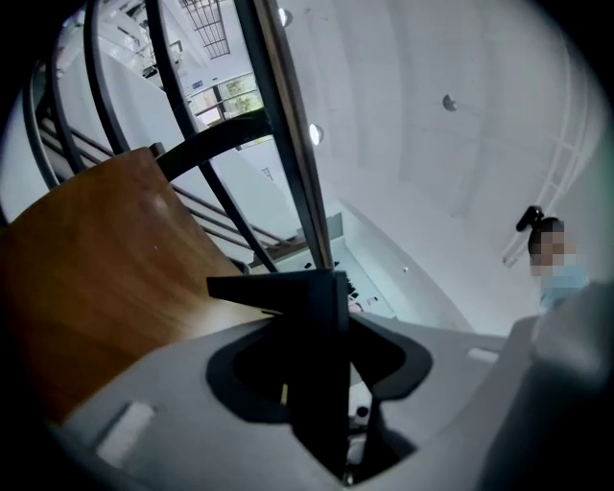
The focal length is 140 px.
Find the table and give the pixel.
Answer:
(87, 279)

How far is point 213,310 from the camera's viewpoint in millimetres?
299

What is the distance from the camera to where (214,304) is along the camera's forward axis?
1.023 ft

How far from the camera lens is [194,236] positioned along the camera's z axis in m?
0.333
